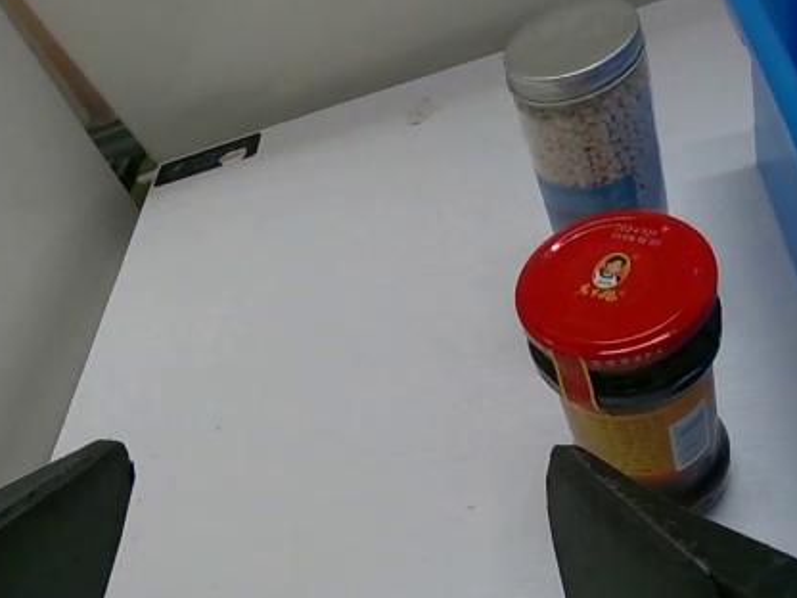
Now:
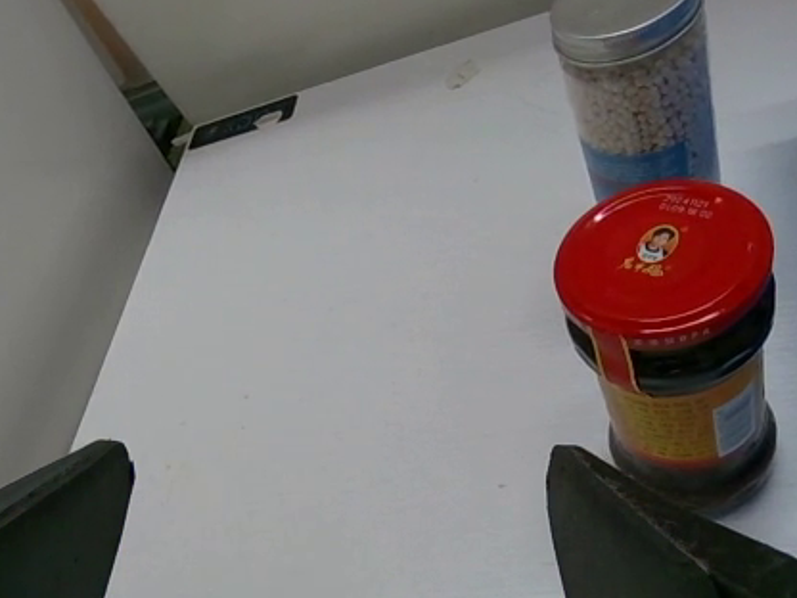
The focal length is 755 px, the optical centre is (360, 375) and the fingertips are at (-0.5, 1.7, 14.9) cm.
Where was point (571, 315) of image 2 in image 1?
[533, 339]
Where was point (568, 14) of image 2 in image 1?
[520, 56]
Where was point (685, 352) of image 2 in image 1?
[640, 372]
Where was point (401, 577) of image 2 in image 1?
out of view
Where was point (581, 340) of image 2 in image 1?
[543, 363]
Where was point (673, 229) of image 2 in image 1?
[625, 256]
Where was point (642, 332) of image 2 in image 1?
[600, 354]
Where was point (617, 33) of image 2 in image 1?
[567, 74]
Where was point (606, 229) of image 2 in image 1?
[562, 258]
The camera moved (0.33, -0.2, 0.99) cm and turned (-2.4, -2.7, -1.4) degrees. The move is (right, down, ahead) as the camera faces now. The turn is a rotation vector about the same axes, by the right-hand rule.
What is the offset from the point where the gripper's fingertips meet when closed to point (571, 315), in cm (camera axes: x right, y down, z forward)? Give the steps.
Same point in image 1: (533, 339)
Lens distortion: small
With the camera's turn undone = (533, 339) rotated by (2.4, 2.7, 1.4) degrees = (573, 311)
Shift in y = 311 - 315 = -4 px, too small to triangulate
Estimated depth ≈ 24.1 cm
Right of the camera = (x - centre x) · depth / focal length = (571 - 360) · 24.1 / 755 = 6.7 cm
Down from the camera = (y - centre y) · depth / focal length = (315 - 375) · 24.1 / 755 = -1.9 cm
From the fingertips = (right, down, depth) - fingertips = (6.7, -1.9, 24.1) - (-0.5, 1.7, 14.9) = (7.2, -3.6, 9.2) cm
Between the fingers? no
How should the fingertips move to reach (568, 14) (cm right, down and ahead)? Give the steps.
Same point in image 1: (520, 56)
Lens distortion: small
With the camera's turn undone = (520, 56) rotated by (2.4, 2.7, 1.4) degrees = (569, 19)
Shift in y = 19 - 14 = 5 px, too small to triangulate
Estimated depth ≈ 30.5 cm
Right of the camera ≈ 8.5 cm
Down from the camera ≈ -14.7 cm
From the fingertips = (right, down, depth) - fingertips = (8.5, -14.7, 30.5) - (-0.5, 1.7, 14.9) = (9.0, -16.4, 15.6) cm
Between the fingers? no
